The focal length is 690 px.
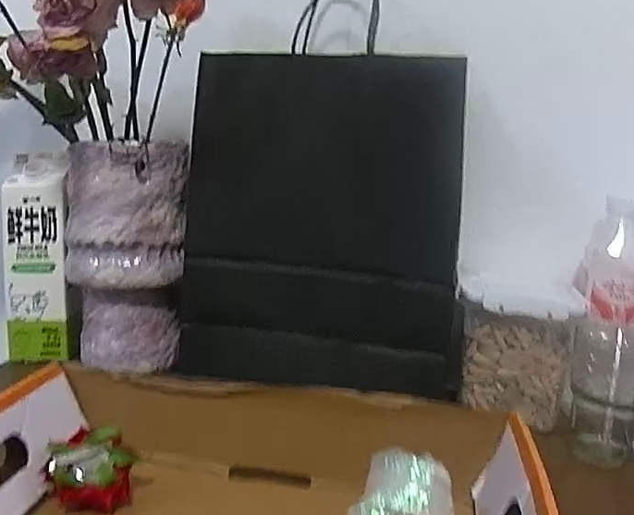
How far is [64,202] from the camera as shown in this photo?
27.96 inches

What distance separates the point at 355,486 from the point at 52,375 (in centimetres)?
23.3

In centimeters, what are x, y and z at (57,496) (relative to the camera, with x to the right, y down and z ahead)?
(-17.1, 15.2, 40.9)

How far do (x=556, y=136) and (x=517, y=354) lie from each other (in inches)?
9.33

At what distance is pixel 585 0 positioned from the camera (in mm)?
649

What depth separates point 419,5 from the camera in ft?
2.266

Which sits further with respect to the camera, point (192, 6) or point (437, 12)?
point (437, 12)

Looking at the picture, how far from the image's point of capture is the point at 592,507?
464 millimetres

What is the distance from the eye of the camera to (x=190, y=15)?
1.715 ft

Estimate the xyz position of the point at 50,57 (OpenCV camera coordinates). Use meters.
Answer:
(-0.227, -0.189, 0.565)

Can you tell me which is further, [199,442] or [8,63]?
[8,63]

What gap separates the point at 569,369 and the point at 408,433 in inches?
8.67

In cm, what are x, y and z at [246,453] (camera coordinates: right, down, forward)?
(-5.0, 13.9, 47.3)

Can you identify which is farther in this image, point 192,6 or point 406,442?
point 192,6

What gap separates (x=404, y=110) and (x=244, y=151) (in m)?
0.152

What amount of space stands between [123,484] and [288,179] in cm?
32.3

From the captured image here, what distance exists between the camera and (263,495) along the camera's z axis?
17.60 inches

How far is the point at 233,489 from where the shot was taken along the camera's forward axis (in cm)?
45.2

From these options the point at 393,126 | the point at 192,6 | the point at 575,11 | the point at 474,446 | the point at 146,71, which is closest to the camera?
the point at 474,446

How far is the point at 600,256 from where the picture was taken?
2.099 ft

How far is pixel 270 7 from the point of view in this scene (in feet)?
2.374

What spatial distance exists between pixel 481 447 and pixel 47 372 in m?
0.311

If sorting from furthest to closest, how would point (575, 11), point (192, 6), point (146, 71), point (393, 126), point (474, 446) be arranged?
point (146, 71) > point (575, 11) > point (393, 126) > point (192, 6) > point (474, 446)
